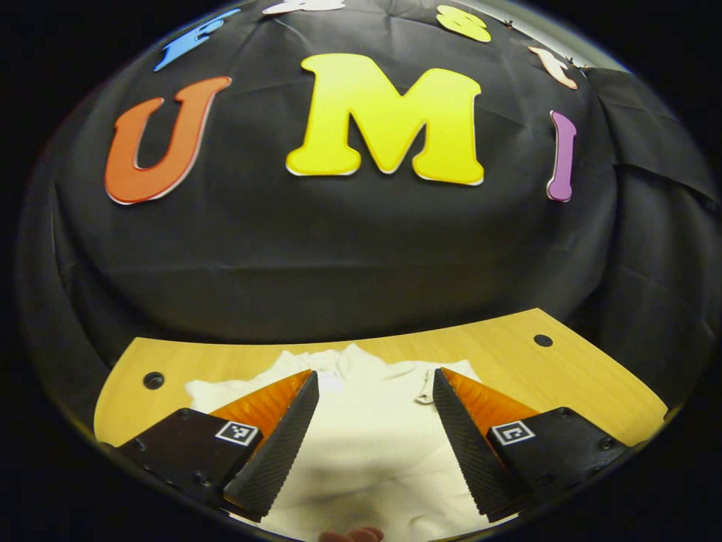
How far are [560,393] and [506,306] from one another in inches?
11.81

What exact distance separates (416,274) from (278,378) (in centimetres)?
32.5

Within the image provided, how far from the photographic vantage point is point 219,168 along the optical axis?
1.011 feet

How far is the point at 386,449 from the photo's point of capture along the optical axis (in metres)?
0.210

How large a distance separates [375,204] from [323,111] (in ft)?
0.641

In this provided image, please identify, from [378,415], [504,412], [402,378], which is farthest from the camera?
[402,378]

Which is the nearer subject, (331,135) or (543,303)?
(331,135)

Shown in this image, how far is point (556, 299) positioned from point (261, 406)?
84.1 cm

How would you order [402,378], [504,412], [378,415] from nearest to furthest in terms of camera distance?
[504,412] < [378,415] < [402,378]

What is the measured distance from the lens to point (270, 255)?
37.1 centimetres

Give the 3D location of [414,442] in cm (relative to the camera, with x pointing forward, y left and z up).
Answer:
(21.7, -5.9, -23.6)

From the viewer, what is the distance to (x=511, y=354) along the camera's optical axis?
38.8 cm

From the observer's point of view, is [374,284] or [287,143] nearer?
[287,143]

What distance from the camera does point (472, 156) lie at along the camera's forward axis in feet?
1.169

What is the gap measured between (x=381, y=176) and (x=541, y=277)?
523 millimetres

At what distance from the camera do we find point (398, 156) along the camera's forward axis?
336mm

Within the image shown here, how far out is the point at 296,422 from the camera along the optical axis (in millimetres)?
94

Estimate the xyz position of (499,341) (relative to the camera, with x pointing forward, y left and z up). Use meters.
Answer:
(0.436, -0.297, -0.173)

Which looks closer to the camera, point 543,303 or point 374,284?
point 374,284

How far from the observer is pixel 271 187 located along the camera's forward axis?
333 millimetres

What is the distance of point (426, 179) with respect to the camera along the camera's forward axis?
36.2cm

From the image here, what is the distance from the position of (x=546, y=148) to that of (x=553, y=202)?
15.5 centimetres

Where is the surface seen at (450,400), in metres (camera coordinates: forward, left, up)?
(0.102, -0.045, -0.076)
